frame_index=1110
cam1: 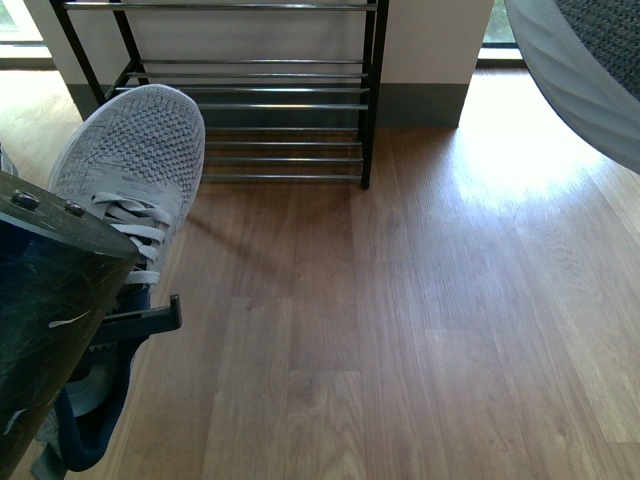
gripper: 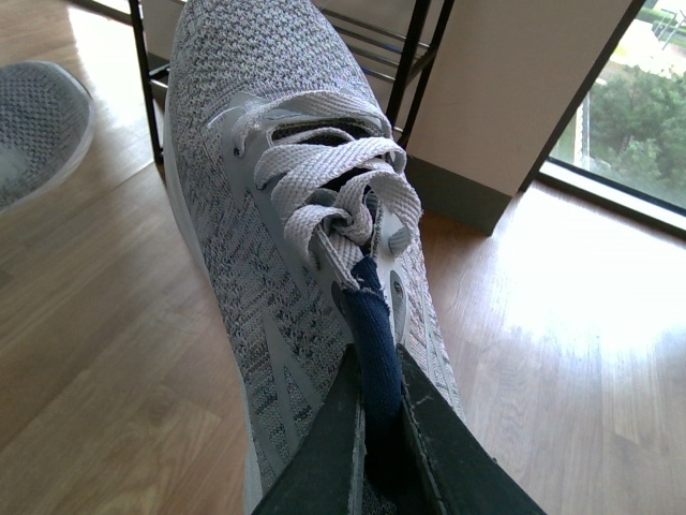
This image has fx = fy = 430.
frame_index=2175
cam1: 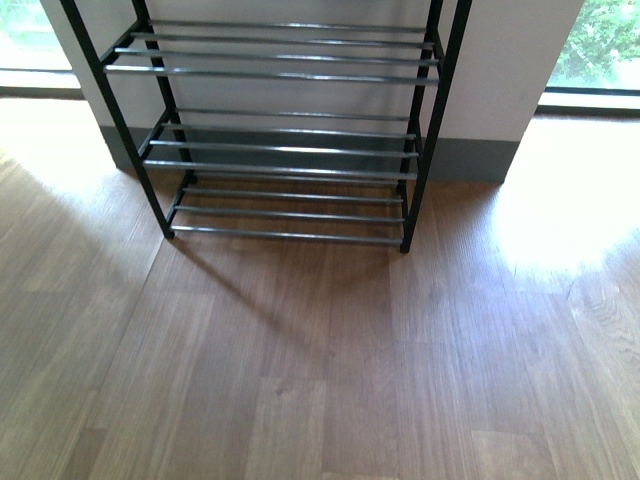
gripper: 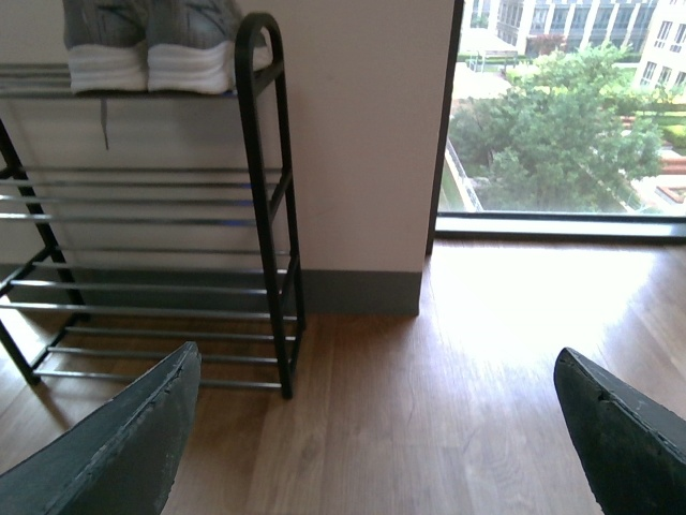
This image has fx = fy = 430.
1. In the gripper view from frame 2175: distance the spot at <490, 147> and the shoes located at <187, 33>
around 0.910 meters
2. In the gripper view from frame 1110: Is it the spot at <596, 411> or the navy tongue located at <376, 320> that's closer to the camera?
the navy tongue located at <376, 320>
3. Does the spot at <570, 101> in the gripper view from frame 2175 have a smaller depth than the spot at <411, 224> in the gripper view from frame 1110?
no
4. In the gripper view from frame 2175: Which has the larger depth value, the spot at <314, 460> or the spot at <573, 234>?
the spot at <573, 234>
